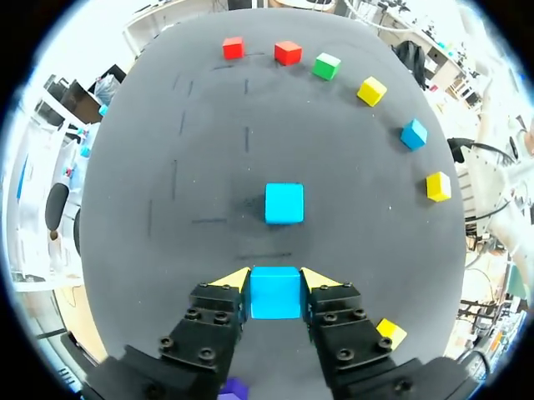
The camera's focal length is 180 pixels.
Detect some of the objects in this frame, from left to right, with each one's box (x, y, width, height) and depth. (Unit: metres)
- green cube: [312, 52, 28, 28]; 0.183 m
- yellow cube: [357, 77, 30, 30]; 0.179 m

